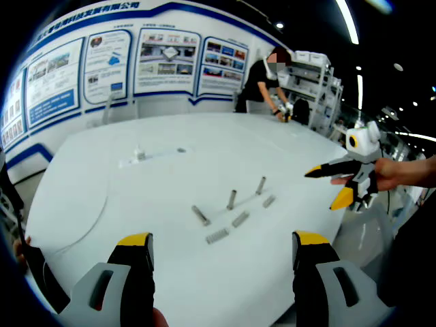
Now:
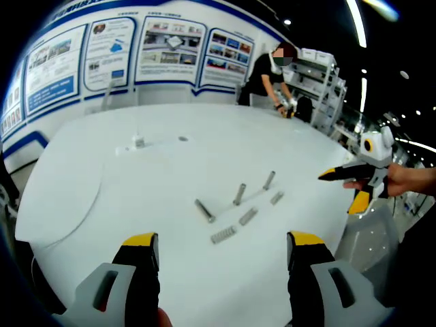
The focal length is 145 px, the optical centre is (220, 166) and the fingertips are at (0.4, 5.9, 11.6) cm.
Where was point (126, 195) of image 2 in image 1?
[130, 204]
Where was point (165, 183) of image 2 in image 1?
[164, 192]
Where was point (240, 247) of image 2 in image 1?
[233, 247]
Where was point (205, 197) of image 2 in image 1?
[200, 203]
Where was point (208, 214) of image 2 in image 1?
[204, 218]
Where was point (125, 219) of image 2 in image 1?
[129, 225]
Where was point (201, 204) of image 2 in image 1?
[197, 209]
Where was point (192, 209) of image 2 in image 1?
[189, 214]
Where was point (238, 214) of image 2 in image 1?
[231, 217]
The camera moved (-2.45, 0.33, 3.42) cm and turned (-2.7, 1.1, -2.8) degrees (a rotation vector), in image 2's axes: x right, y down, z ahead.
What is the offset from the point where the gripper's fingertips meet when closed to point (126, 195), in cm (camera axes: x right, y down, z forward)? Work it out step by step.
Match in image 1: (130, 204)
Lens distortion: too large to triangulate
Depth by eye ~ 26.8 cm
Right of the camera ~ -21.0 cm
Down from the camera ~ 6.3 cm
Offset = (right, down, depth) - fingertips = (-21.0, 6.3, 26.8) - (0.4, 5.9, 11.6) = (-21.4, 0.4, 15.2) cm
Would the fingertips close on that exact spot? no
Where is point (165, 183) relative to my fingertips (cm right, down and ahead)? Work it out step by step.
Match in image 1: (164, 192)
Lens distortion: small
With the camera's turn undone = (164, 192) rotated by (2.7, -1.1, 2.8) degrees = (160, 182)
Parallax in x = 160 - 165 = -5 px, too small to triangulate
Depth by eye ~ 32.7 cm
Right of the camera ~ -13.3 cm
Down from the camera ~ 4.0 cm
Offset = (right, down, depth) - fingertips = (-13.3, 4.0, 32.7) - (0.4, 5.9, 11.6) = (-13.7, -1.9, 21.1) cm
Would the fingertips close on that exact spot? no
